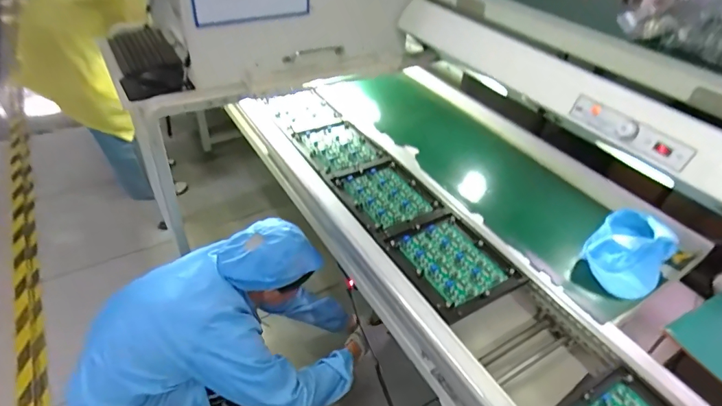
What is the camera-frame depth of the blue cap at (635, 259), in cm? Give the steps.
Opposite edges: (658, 220), (601, 287)
Real size across the view ≈ 19.5 cm
Size in the image = √((658 - 601)² + (287 - 220)²) = 88 px
Focal length ≈ 430 px
Depth = focal length · real size / size in the image = 430 · 19.5 / 88 = 95.3 cm
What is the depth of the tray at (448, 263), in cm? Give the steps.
Opposite edges: (388, 248), (525, 282)
Real size across the view ≈ 31.9 cm
Size in the image = √((525 - 388)² + (282 - 248)²) = 141 px
Depth = focal length · real size / size in the image = 430 · 31.9 / 141 = 97.3 cm
